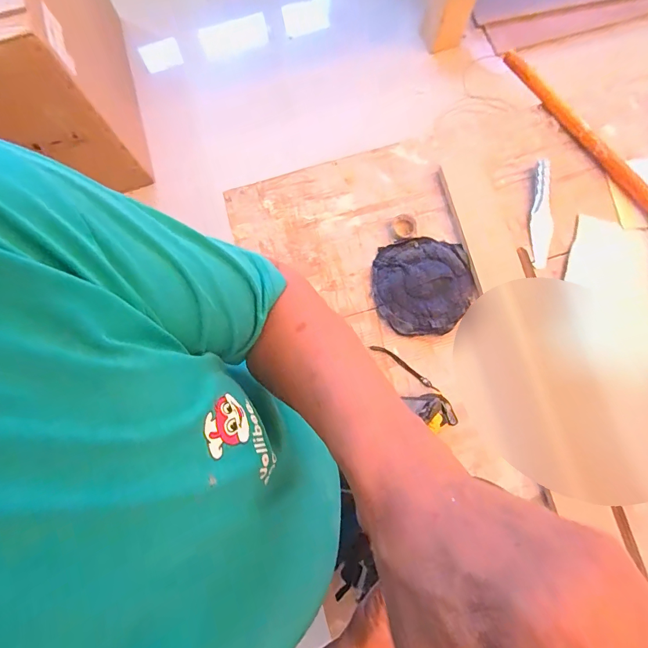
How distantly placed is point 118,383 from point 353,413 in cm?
12.0

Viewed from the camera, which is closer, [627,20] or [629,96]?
[629,96]

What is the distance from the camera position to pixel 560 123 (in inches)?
27.48

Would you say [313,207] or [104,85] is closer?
[313,207]

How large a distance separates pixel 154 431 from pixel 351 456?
0.318ft

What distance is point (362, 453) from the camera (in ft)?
0.620

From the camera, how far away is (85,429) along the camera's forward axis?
0.476ft

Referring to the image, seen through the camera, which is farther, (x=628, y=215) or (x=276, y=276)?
(x=628, y=215)

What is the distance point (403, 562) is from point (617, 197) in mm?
789

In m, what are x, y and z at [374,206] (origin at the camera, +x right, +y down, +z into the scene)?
(0.094, -0.216, 0.669)

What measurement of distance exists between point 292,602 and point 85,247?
0.289 metres

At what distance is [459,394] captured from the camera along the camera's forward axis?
1.922 ft

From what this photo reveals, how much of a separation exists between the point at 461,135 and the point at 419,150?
8.7 cm

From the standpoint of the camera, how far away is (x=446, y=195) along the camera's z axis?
67.1cm

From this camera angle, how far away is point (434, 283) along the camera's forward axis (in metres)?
0.615

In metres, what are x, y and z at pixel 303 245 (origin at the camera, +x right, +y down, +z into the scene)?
(-0.036, -0.142, 0.655)

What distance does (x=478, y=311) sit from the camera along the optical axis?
2.033 ft

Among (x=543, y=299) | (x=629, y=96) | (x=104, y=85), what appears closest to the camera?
(x=543, y=299)

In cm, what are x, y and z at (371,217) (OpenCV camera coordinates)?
(8.6, -19.5, 66.4)

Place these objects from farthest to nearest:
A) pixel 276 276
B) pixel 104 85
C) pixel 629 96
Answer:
pixel 104 85 → pixel 629 96 → pixel 276 276

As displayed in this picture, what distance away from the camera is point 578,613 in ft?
0.329

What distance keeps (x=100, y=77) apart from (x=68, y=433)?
81.83 inches

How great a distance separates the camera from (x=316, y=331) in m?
0.268
